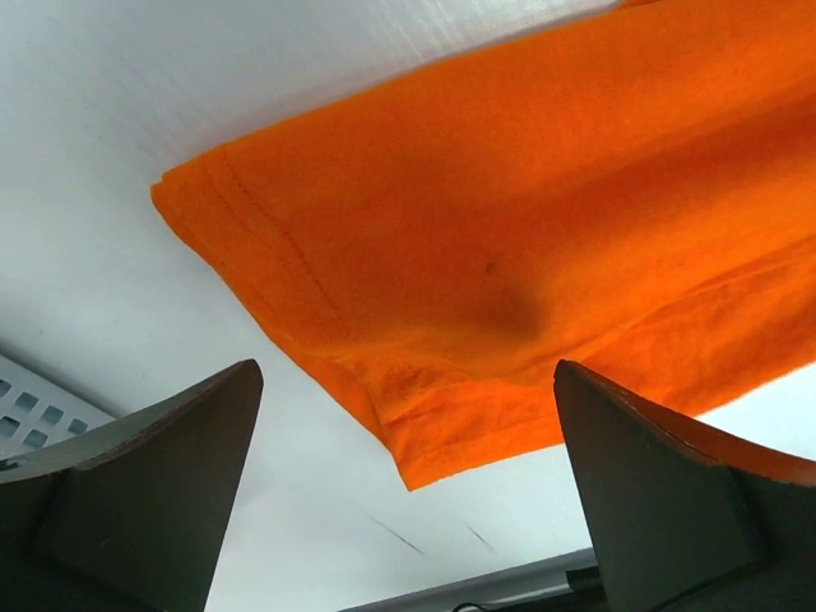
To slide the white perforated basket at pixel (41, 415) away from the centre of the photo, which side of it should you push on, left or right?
Right

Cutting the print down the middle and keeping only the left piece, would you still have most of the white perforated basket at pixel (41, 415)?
Yes

